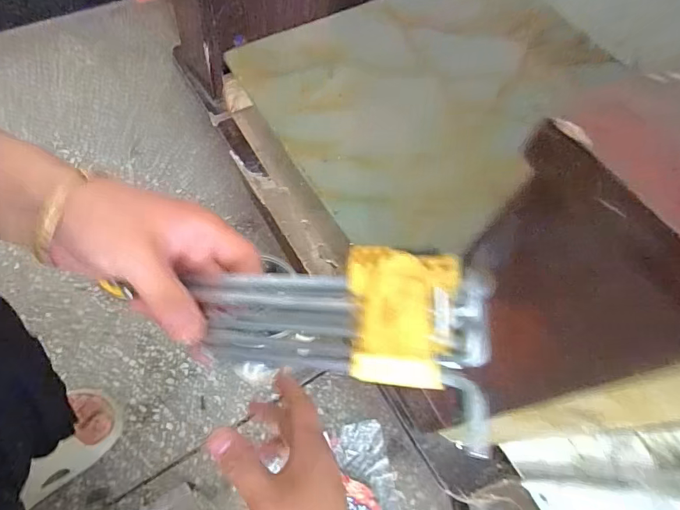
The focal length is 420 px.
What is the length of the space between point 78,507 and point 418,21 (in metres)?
0.809

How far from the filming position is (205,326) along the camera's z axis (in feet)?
0.724

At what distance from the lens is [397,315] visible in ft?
0.617

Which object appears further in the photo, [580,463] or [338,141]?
[338,141]

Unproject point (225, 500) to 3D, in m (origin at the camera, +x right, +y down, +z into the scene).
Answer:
(-0.147, 0.314, 0.523)

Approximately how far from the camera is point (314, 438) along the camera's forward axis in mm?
271

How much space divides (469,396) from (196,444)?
479 millimetres

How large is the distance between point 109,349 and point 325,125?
0.441 metres

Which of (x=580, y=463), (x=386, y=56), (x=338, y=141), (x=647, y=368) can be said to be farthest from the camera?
(x=386, y=56)

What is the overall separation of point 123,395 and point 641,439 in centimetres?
57.0

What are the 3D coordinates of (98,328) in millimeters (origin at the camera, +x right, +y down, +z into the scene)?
(-356, 107, 587)

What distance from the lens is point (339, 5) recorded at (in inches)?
24.34

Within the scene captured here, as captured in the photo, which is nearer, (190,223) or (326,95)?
(190,223)

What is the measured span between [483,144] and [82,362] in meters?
0.624

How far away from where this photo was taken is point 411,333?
0.183m

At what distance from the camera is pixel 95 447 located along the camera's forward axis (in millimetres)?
495

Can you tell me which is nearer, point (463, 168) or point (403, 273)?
point (403, 273)

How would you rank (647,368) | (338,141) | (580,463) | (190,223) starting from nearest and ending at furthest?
(647,368), (190,223), (580,463), (338,141)

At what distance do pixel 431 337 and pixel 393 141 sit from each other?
1.354 feet

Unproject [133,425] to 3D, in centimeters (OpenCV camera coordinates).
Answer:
(-28.0, 23.0, 54.3)

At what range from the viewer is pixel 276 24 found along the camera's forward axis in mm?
580

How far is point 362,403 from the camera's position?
59.4 centimetres

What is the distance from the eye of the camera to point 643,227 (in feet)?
0.527
